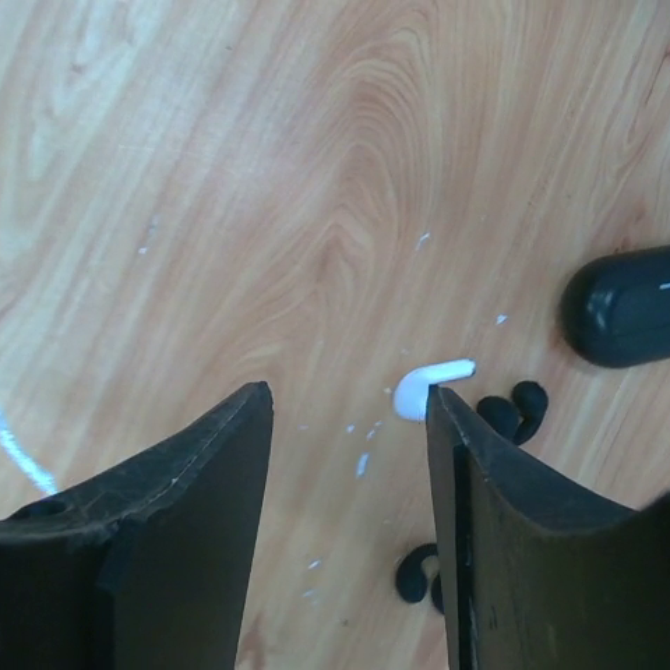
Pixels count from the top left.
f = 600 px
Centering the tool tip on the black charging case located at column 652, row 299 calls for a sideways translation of 10 cm to the right.
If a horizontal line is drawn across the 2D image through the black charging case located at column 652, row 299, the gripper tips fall below it.
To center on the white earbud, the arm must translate right.
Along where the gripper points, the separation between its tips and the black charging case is 5 cm.
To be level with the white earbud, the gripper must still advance 3 cm.
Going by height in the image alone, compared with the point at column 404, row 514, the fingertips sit higher.
